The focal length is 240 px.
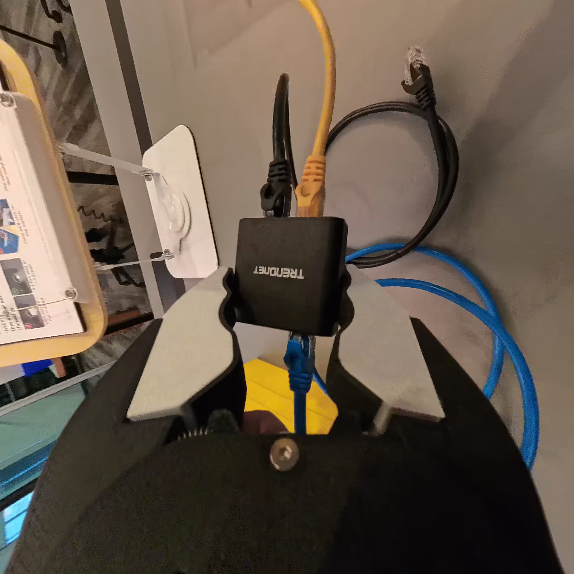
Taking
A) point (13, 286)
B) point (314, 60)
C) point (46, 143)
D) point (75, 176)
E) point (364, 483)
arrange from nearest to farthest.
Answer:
point (364, 483) < point (314, 60) < point (46, 143) < point (13, 286) < point (75, 176)

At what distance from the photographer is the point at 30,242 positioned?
0.263 m

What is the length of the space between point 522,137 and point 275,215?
0.561 ft

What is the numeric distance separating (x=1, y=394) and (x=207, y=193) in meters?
6.633

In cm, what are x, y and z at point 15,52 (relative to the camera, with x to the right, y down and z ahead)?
(-26.6, -23.0, 23.6)

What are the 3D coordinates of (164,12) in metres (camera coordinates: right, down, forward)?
(-0.161, -0.361, 0.316)

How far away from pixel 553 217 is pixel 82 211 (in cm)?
390.5

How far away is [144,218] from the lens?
0.500m

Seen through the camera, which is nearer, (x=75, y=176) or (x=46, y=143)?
(x=46, y=143)

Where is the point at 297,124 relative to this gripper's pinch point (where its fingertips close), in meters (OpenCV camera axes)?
(0.011, -0.155, 0.102)

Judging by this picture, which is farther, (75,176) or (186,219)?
(75,176)

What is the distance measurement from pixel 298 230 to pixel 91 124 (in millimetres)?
3077

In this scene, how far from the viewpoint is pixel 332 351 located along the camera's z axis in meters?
0.077

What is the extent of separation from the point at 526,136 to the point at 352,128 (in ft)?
0.395

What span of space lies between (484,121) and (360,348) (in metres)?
0.191

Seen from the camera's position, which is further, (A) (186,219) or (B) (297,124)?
(A) (186,219)

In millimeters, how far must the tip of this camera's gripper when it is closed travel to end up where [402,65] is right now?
183

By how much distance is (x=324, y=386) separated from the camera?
26.9 centimetres

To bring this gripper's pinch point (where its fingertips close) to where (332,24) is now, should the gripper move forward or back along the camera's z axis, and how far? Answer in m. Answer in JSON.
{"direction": "forward", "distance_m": 0.060}

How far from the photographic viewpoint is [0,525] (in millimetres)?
3830

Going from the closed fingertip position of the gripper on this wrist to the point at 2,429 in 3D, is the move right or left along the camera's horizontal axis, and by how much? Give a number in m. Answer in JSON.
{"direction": "left", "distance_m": 4.278}

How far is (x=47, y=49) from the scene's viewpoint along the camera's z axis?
234.6cm

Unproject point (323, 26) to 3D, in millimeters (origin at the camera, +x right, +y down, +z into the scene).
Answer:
(19, -137, 126)

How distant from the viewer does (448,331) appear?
207 mm

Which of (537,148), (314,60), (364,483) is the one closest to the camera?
(364,483)

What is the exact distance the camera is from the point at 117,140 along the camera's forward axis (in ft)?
1.591

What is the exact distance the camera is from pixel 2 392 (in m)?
4.313
